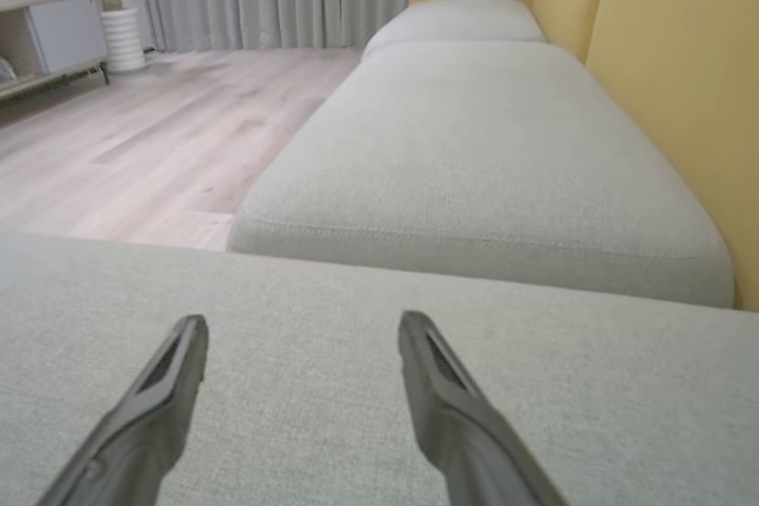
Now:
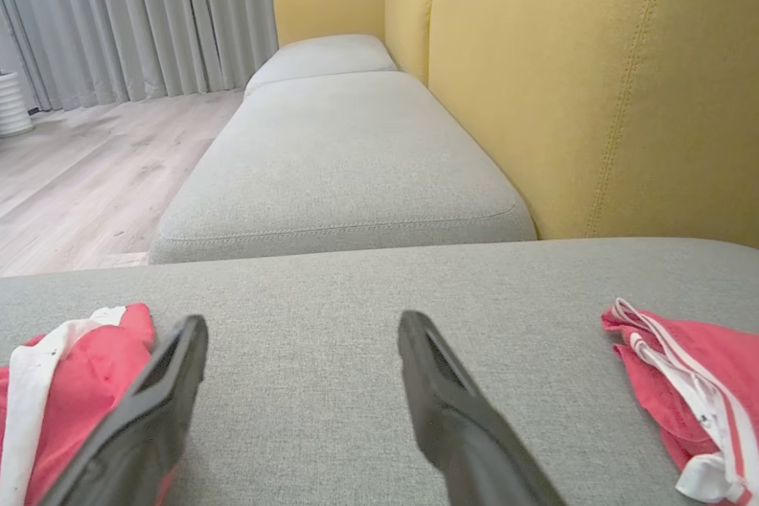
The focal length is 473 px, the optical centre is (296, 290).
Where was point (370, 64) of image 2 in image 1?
[514, 33]
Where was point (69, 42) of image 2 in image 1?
out of view
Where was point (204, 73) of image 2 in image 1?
[323, 26]
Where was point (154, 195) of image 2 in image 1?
[251, 152]
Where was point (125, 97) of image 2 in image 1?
[238, 44]
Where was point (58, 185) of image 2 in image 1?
[159, 129]
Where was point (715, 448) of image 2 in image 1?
out of view
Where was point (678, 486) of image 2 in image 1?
out of view
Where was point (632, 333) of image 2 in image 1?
out of view
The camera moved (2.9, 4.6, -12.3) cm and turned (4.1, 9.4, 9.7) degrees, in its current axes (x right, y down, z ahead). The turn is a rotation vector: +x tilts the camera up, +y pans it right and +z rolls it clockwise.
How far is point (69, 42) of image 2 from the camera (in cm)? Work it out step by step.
Match in image 1: out of view, so can't triangulate
Estimated depth ≈ 344.0 cm
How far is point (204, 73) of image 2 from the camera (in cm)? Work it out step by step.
Match in image 1: (323, 26)
Lens distortion: small
Without the rotation = (323, 26) rotated by (-4.1, -9.4, -9.7) degrees = (205, 72)
Disparity in x = 205 - 204 = 1 px, too small to triangulate
Estimated depth ≈ 352.7 cm
